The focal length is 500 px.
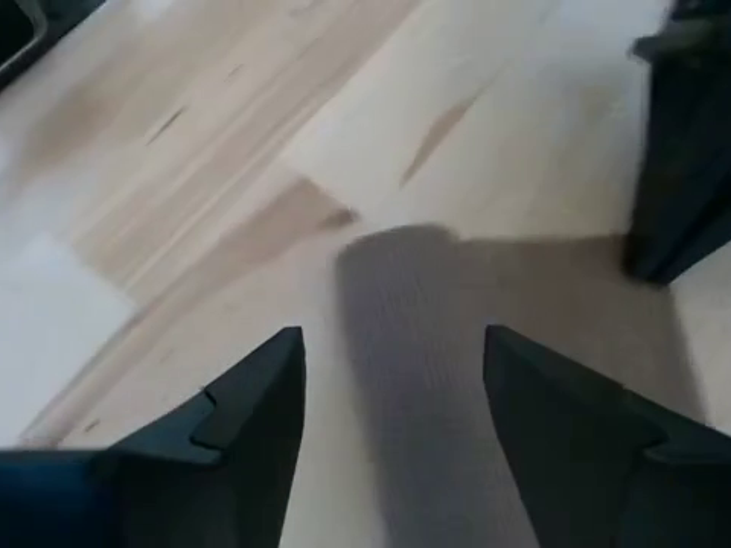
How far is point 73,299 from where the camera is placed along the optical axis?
16.0 cm

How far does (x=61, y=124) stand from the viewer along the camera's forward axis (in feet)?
0.582

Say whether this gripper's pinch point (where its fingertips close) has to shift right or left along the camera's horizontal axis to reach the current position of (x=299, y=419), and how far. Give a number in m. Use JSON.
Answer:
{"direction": "left", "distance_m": 0.019}

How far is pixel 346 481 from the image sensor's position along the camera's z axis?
6.03 inches

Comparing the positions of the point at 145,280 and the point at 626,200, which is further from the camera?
the point at 626,200

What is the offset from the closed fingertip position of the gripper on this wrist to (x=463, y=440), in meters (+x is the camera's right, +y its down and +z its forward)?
(0.025, 0.036, 0.051)

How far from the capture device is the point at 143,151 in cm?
17.8

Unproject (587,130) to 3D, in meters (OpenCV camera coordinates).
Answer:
(0.087, -0.057, 0.196)

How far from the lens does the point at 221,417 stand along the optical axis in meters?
0.065

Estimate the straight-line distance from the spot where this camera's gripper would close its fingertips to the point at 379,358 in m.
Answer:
0.056

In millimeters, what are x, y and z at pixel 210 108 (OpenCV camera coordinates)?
(-59, -63, 185)

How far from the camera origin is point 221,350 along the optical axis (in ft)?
0.527

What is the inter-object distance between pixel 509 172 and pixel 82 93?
165 mm

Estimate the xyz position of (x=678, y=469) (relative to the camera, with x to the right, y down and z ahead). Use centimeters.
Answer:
(3.4, 2.1, 5.4)

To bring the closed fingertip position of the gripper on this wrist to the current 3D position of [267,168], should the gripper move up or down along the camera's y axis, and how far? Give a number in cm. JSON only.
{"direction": "up", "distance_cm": 5.7}

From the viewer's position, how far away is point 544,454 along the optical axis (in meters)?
0.080

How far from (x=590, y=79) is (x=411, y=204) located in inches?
3.74

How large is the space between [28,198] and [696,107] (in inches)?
9.18

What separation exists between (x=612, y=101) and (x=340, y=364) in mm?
152

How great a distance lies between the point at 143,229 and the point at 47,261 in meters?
0.033

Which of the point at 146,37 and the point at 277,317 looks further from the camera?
the point at 146,37

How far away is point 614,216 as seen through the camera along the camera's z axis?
0.187 meters

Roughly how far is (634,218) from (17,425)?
22.3 centimetres

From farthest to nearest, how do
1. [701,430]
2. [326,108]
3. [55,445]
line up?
[326,108] > [55,445] > [701,430]

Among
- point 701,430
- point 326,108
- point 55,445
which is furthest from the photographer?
point 326,108

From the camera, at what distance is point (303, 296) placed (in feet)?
0.553
